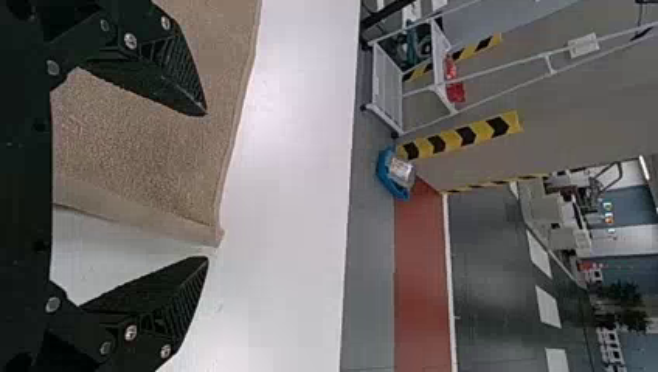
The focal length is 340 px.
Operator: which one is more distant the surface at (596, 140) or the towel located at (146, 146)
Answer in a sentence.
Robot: I'd go with the surface at (596, 140).
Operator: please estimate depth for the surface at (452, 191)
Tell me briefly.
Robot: Roughly 2.84 m.
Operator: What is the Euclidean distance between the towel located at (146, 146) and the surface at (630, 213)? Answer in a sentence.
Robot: That's roughly 14.39 m.
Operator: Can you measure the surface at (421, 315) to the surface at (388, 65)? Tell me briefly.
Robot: Estimated: 1.75 m.
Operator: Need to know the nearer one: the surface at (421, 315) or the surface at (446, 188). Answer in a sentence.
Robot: The surface at (421, 315) is closer to the camera.
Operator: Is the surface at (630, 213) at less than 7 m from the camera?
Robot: no
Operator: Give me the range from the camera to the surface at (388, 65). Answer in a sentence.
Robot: I'd estimate 2.40 m.
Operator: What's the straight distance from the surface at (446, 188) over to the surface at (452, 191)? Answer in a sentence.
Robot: It comes to 0.11 m.
